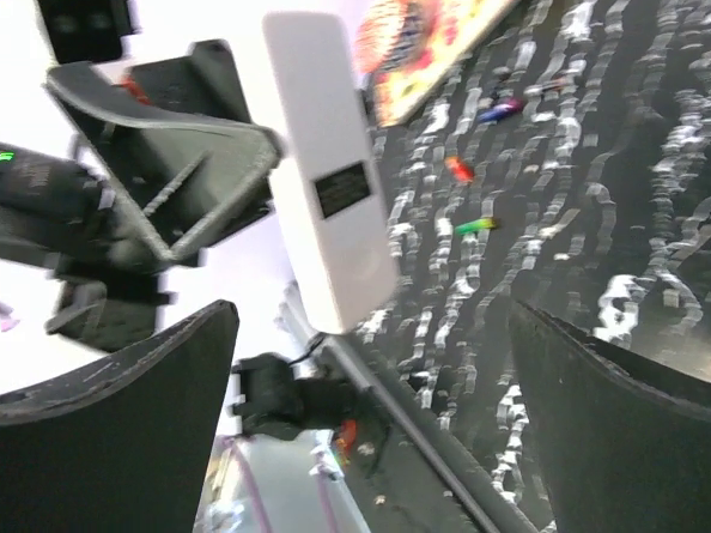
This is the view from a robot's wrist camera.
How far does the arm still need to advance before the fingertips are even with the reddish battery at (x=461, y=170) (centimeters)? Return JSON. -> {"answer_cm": 30.1}
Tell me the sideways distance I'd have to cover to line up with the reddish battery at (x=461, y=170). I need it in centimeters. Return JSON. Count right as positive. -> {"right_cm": 8.9}
